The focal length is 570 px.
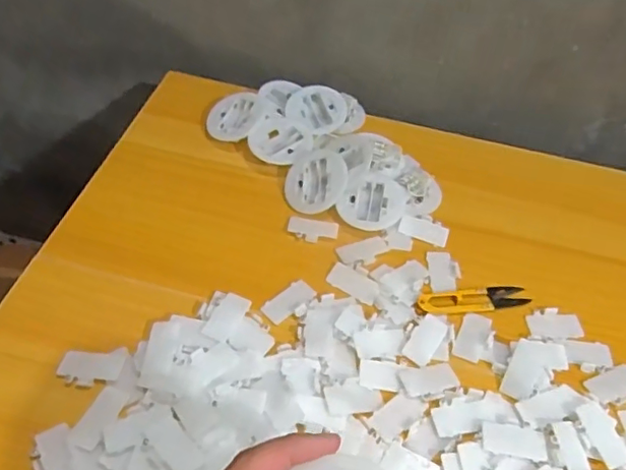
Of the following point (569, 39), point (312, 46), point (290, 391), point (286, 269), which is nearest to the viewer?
point (290, 391)

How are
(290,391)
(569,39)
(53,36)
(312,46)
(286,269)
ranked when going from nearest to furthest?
(290,391) → (286,269) → (569,39) → (312,46) → (53,36)

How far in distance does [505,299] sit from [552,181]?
20.2 centimetres

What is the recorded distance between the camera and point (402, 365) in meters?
0.465

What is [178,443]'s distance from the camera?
0.395 metres

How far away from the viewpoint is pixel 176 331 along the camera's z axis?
461 mm

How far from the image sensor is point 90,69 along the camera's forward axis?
2.531 ft

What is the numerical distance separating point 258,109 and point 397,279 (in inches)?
9.89

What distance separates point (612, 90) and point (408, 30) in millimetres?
238

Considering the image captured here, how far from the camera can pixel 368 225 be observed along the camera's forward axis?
1.816 feet

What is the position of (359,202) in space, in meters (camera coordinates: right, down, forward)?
(0.046, -0.032, 0.567)

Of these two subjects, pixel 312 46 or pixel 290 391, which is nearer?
pixel 290 391

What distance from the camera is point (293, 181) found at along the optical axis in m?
0.576

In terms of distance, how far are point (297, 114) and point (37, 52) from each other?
40.4 centimetres

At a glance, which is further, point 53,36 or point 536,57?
point 53,36

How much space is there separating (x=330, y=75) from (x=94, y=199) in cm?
32.2

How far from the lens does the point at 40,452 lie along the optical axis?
1.310 ft

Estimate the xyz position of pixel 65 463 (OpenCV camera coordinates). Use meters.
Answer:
(-0.169, 0.156, 0.392)

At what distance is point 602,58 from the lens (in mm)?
615

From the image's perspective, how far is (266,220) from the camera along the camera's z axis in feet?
1.828

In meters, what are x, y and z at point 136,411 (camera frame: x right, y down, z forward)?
(-0.129, 0.129, 0.418)

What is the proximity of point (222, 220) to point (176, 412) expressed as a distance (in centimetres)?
20.1
